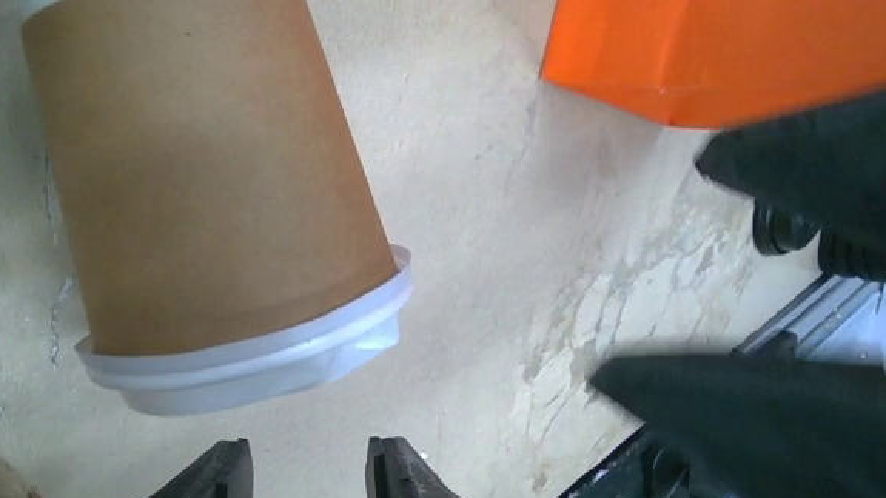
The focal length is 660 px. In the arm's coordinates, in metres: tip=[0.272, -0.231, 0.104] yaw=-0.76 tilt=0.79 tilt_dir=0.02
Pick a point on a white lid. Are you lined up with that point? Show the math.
White lid: pixel (230, 375)
Going straight down, the gripper lands at: (161, 344)
Error right in the picture ≈ -0.015 m (as if seen from straight overhead; perspective puts the point's pixel right of the landing spot)
Error up in the picture ≈ 0.019 m (as if seen from straight overhead; perspective puts the point's pixel below the landing spot)
Picture right, in the arm's axes = (cos(yaw), sin(yaw)) = (cos(-0.76), sin(-0.76)) = (0.725, -0.689)
Picture up, in the arm's axes = (-sin(yaw), cos(yaw)) = (0.689, 0.725)
Move = error right · picture right + error up · picture up = -0.015 · (0.725, -0.689) + 0.019 · (0.689, 0.725) = (0.002, 0.024) m
Goal = tip + move = (0.272, -0.231) + (0.002, 0.024) = (0.274, -0.207) m
Distance to move = √(0.002² + 0.024²) = 0.024 m
Lined up (within 0.02 m)? 0.024 ≥ 0.02, so no
